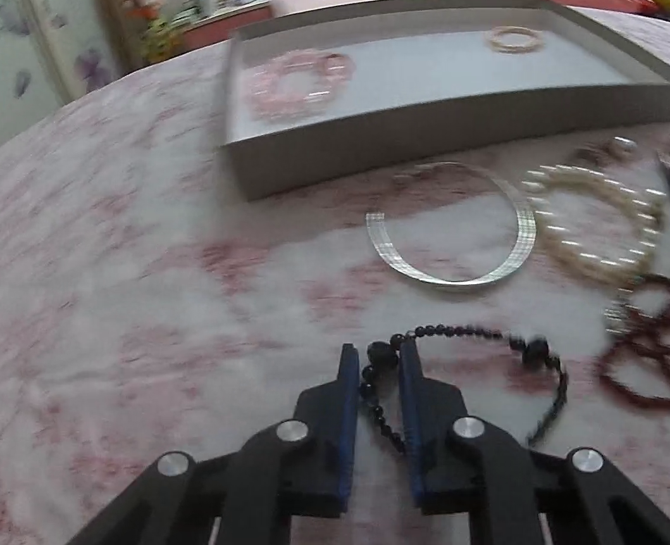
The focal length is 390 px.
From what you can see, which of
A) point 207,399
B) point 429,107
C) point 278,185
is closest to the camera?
point 207,399

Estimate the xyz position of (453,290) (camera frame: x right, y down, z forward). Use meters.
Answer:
(0.044, 0.007, 0.141)

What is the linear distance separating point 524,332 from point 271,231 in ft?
0.375

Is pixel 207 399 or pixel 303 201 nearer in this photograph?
pixel 207 399

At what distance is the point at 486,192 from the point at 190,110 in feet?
0.739

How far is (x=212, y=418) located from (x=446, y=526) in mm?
85

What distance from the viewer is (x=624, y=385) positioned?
0.104 meters

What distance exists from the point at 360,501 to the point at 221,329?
81 mm

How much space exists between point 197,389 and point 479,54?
1.000 ft

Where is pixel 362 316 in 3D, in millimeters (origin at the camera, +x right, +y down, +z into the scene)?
(10, 16, 141)

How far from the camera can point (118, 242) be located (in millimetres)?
187

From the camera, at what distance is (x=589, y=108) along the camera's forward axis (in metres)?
0.176

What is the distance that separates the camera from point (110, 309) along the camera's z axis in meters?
0.161

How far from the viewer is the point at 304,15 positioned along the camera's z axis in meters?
0.290

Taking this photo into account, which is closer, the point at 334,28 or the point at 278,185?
the point at 278,185

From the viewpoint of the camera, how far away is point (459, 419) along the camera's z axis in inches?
2.96

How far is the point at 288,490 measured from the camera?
0.210 ft

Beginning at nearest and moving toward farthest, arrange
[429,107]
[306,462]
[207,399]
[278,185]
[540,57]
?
1. [306,462]
2. [207,399]
3. [429,107]
4. [278,185]
5. [540,57]

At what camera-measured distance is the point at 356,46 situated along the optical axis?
293mm

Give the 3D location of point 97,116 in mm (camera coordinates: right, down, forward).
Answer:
(-240, -150, 311)

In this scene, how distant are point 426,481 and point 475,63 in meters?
0.290

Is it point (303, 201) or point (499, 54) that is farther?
point (499, 54)

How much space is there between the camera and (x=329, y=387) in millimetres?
94
